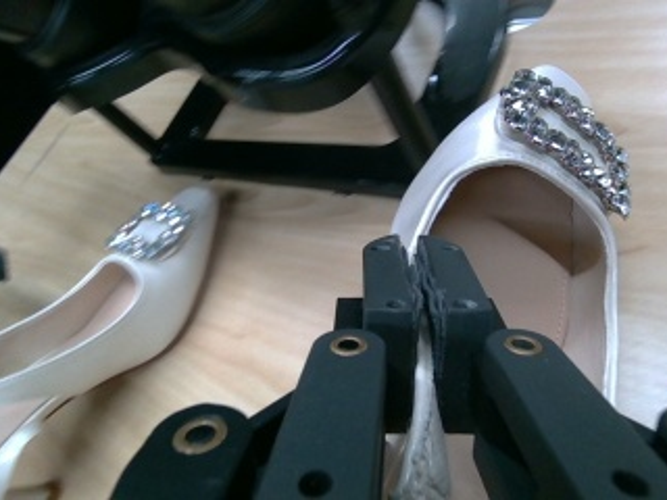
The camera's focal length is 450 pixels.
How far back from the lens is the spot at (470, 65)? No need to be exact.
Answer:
27 centimeters
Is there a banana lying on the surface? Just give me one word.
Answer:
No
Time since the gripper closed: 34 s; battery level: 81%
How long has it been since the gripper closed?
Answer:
34 seconds
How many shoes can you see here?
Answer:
There are two shoes in view.
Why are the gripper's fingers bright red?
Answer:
The gripper's fingers are actually black, not red.
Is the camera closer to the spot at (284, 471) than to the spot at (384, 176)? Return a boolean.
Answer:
True
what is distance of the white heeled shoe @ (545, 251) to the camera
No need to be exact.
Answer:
17 centimeters
